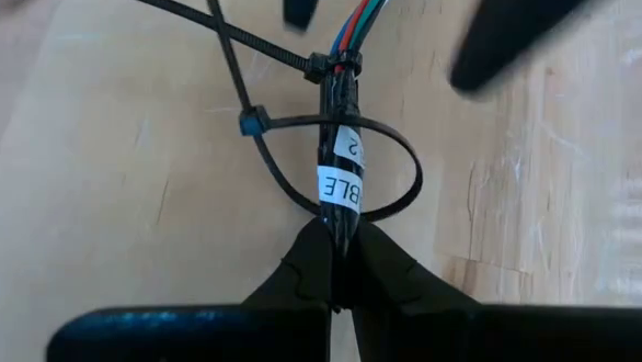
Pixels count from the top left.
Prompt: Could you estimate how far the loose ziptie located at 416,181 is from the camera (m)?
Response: 0.127 m

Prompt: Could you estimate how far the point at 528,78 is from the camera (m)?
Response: 0.152 m

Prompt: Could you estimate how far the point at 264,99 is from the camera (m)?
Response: 0.116 m

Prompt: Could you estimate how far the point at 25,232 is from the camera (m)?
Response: 0.090 m

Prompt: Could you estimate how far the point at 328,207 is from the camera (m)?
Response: 0.094 m

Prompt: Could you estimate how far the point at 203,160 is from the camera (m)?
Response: 0.107 m

